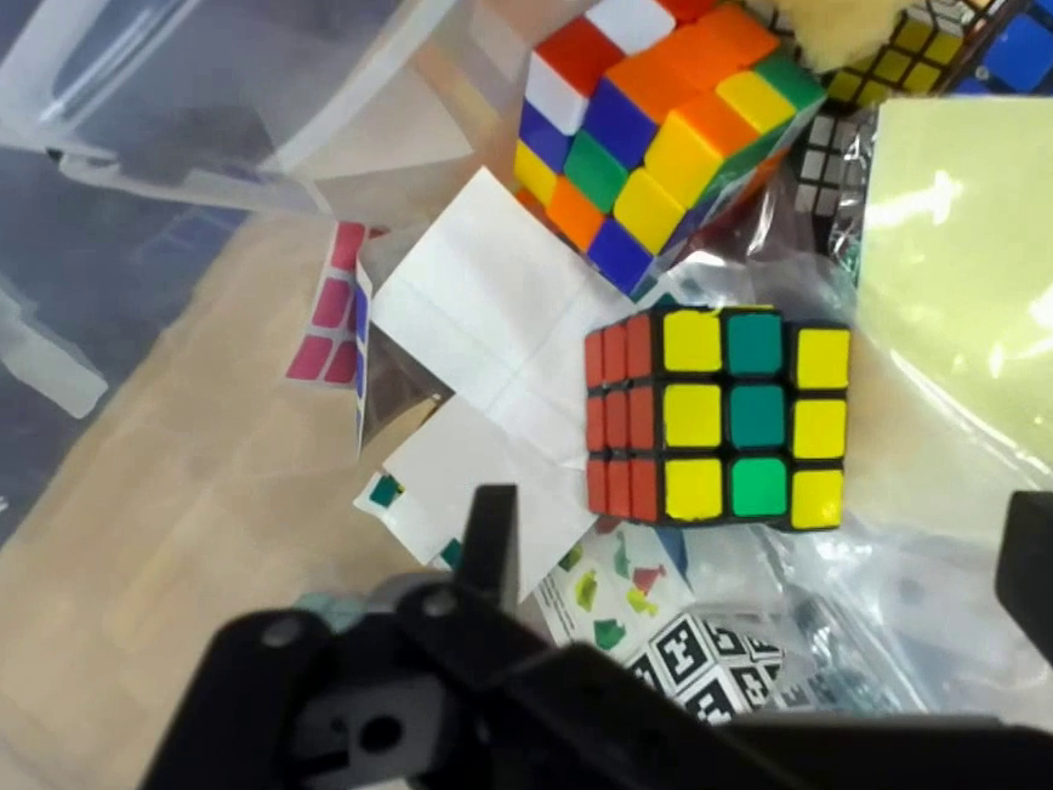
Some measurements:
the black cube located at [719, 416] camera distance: 22.5 centimeters
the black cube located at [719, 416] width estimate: 7.3 centimeters
